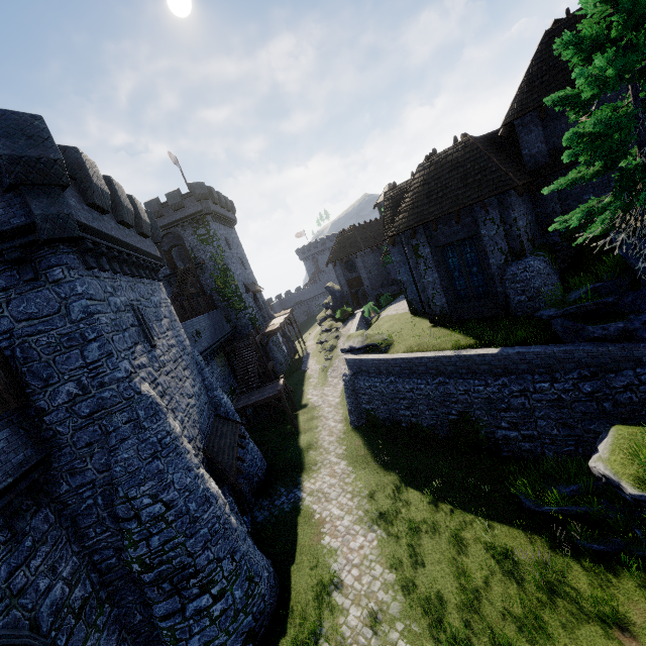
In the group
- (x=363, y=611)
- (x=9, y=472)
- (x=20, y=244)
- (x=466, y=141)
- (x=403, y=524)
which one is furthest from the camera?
(x=466, y=141)

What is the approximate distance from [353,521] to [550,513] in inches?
291

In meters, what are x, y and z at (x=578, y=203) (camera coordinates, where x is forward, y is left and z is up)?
(15.46, -12.25, 5.73)

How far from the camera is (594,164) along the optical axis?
844cm

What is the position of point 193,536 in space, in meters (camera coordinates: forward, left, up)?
(10.09, 4.05, -6.67)

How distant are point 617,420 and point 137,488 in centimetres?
1537

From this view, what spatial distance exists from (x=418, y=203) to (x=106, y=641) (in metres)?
21.4

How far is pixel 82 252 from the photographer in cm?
991

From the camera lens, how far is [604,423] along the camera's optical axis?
10.8 metres

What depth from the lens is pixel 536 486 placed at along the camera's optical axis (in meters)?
11.1

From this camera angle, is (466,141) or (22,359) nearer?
(22,359)

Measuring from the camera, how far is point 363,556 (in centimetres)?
1216

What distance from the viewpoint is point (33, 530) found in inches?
337

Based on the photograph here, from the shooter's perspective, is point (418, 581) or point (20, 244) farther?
point (418, 581)

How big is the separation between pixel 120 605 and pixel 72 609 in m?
1.98

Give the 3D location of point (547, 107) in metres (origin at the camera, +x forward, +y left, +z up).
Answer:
(14.97, -10.41, 9.99)

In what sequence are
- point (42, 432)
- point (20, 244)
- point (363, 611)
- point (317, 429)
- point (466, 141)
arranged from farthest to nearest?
point (317, 429) > point (466, 141) > point (363, 611) > point (42, 432) > point (20, 244)

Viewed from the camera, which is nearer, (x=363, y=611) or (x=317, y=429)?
(x=363, y=611)

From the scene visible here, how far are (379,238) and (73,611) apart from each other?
40875 mm

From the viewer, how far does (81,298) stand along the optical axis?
30.8ft

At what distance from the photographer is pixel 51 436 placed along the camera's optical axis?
9438mm

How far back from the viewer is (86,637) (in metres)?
8.78

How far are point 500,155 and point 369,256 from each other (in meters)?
24.8
